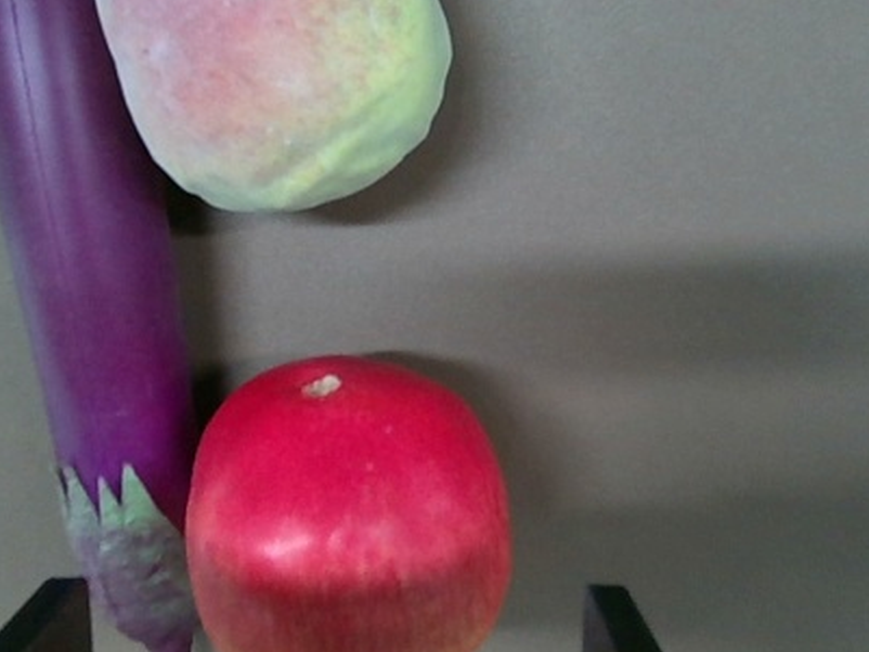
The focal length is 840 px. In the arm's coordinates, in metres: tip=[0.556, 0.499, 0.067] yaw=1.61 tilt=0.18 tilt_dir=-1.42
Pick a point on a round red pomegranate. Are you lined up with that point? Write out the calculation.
Round red pomegranate: pixel (347, 516)
Spot straight below the gripper: (344, 603)
Error right in the picture ≈ 0.001 m
Error up in the picture ≈ 0.018 m
Picture right, in the arm's axes = (cos(yaw), sin(yaw)) = (cos(1.61), sin(1.61)) = (-0.039, 0.999)
Picture up, in the arm's axes = (-sin(yaw), cos(yaw)) = (-0.999, -0.039)
Move = error right × picture right + error up × picture up = 0.001 × (-0.039, 0.999) + 0.018 × (-0.999, -0.039) = (-0.018, 0.000) m
Target = tip + move = (0.556, 0.499) + (-0.018, 0.000) = (0.538, 0.499) m
Distance to move = √((-0.018)² + 0.000²) = 0.018 m
Lined up (within 0.02 m)? 0.018 < 0.02, so yes
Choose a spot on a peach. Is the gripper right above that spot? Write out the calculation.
Peach: pixel (276, 24)
Spot straight below the gripper: (344, 603)
Error right in the picture ≈ -0.011 m
Error up in the picture ≈ 0.111 m
Picture right, in the arm's axes = (cos(yaw), sin(yaw)) = (cos(1.61), sin(1.61)) = (-0.039, 0.999)
Picture up, in the arm's axes = (-sin(yaw), cos(yaw)) = (-0.999, -0.039)
Move = error right × picture right + error up × picture up = -0.011 × (-0.039, 0.999) + 0.111 × (-0.999, -0.039) = (-0.110, -0.015) m
Target = tip + move = (0.556, 0.499) + (-0.110, -0.015) = (0.446, 0.484) m
Distance to move = √((-0.110)² + (-0.015)²) = 0.111 m
Lined up (within 0.02 m)? 0.111 ≥ 0.02, so no
